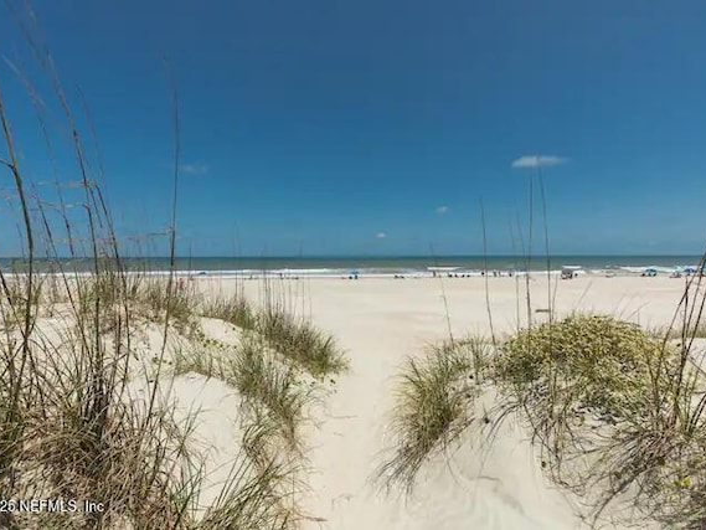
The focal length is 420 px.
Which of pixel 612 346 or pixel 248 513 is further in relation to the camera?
pixel 612 346

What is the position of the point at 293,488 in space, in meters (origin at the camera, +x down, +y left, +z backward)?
(1.61, 0.43, -3.00)

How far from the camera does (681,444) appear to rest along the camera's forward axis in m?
2.42

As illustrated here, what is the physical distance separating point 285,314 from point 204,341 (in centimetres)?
183

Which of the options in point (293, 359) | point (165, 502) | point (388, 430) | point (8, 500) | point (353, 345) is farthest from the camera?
point (353, 345)

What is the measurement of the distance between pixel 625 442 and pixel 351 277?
24.9 meters

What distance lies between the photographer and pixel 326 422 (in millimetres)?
4225

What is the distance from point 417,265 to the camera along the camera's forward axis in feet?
156

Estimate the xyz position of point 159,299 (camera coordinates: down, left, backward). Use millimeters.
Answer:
(429, 2359, -5145)

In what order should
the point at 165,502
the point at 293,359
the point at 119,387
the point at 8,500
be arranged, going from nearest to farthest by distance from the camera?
the point at 8,500
the point at 165,502
the point at 119,387
the point at 293,359

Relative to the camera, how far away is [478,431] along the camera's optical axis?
321 cm

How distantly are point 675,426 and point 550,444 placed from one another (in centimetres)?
75

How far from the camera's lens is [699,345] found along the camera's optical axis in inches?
170

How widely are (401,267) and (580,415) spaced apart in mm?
39990

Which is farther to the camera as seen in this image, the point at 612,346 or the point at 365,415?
the point at 365,415

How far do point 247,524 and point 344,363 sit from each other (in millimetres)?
3769

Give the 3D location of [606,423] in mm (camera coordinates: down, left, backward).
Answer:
(1083, -1722, -2785)

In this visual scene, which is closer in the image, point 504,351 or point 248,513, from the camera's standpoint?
point 248,513

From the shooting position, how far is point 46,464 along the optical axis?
189 centimetres

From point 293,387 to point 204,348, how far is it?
43.9 inches

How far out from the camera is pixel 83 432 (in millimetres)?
2000

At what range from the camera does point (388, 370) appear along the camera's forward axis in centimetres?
584

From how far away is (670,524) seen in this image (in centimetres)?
217
